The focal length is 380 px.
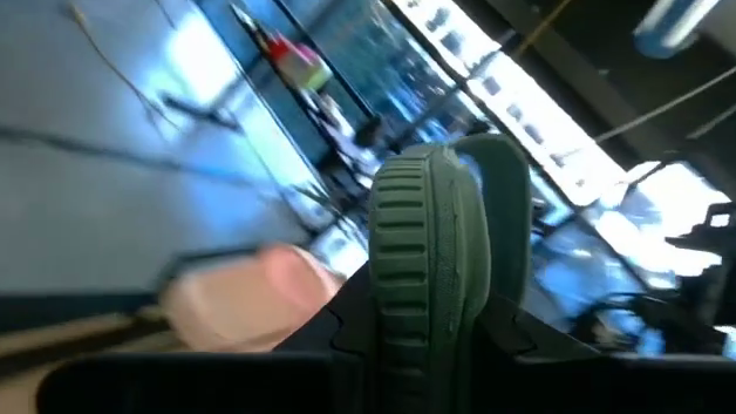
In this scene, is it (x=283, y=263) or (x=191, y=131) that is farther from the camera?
(x=191, y=131)

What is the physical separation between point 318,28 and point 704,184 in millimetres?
4030

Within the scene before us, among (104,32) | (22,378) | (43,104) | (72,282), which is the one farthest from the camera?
(104,32)

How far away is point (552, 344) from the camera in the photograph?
0.200 ft

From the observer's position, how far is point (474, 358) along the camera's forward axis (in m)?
0.067

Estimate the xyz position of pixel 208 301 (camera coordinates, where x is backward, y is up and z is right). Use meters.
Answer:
(-0.316, -0.079, -0.134)

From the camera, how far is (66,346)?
37.0cm

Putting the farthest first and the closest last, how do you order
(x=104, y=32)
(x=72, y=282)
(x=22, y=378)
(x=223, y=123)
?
1. (x=223, y=123)
2. (x=104, y=32)
3. (x=72, y=282)
4. (x=22, y=378)

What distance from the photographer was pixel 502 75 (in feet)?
12.518

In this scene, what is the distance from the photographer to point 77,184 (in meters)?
1.644

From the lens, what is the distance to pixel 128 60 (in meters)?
2.657

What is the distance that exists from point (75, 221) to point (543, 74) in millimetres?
3879

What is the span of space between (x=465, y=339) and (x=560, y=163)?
398.8cm

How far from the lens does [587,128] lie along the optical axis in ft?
11.625

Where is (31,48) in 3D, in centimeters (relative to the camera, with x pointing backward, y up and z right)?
(-196.3, 81.9, -174.6)

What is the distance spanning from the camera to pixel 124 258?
1.585m

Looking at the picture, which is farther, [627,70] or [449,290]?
[627,70]

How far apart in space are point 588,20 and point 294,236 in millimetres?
3380

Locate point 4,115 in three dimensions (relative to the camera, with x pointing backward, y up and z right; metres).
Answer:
(-1.581, 0.382, -1.521)

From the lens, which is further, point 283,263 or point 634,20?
point 634,20

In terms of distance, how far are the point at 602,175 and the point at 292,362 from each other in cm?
407.8

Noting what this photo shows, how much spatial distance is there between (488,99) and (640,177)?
60.98 inches

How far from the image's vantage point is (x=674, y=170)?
10.688ft
